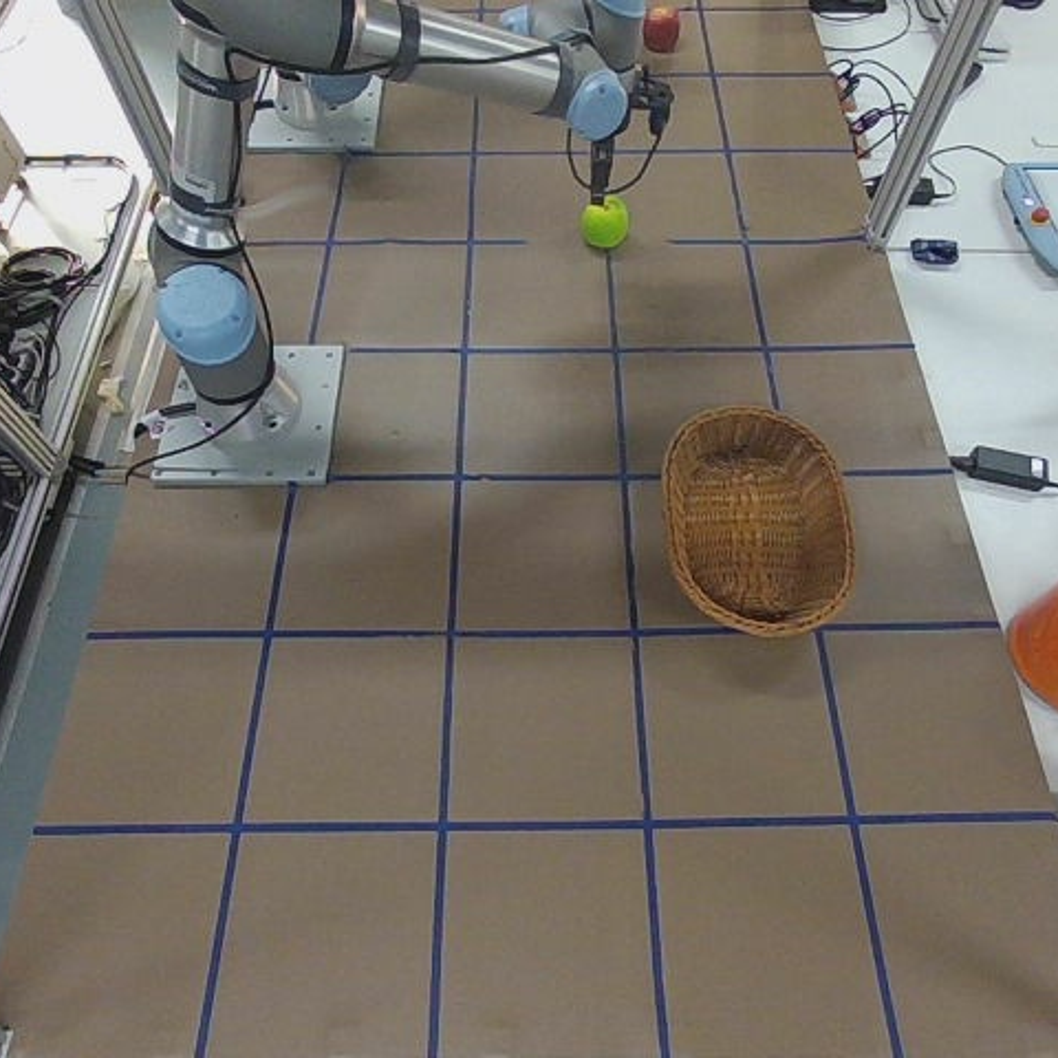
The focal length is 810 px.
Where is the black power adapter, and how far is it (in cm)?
(1023, 468), 124.7 cm
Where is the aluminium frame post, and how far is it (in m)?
(962, 47), 1.101 m
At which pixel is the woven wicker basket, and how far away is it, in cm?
(759, 514), 112.7 cm
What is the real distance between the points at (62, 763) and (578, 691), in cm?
63.1
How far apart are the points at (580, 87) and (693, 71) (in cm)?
87.8
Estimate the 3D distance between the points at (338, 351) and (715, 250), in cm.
66.6
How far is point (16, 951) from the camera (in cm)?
88.3
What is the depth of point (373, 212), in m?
1.458
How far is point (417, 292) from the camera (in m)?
1.363
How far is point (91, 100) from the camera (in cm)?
124.9
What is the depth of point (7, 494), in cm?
190.3
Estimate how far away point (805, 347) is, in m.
1.298
